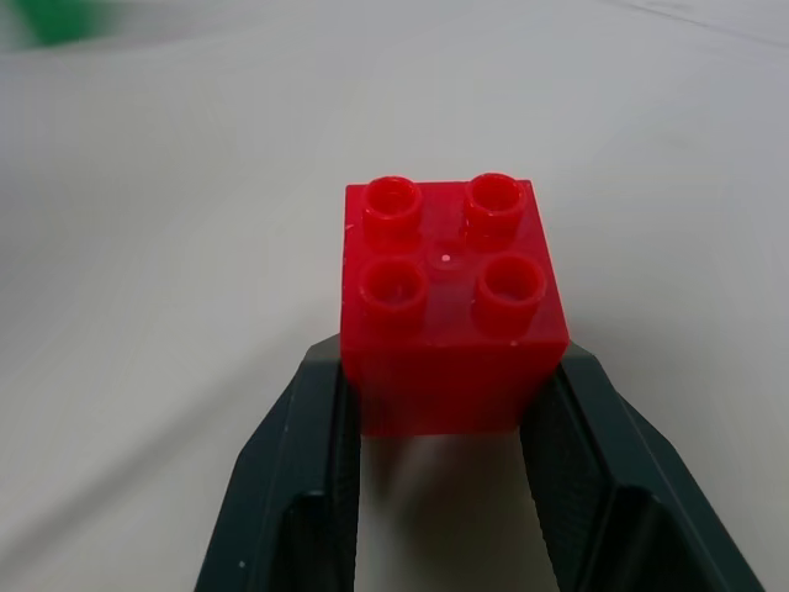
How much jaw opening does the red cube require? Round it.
~0.03 m
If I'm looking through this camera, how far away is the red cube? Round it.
~0.07 m
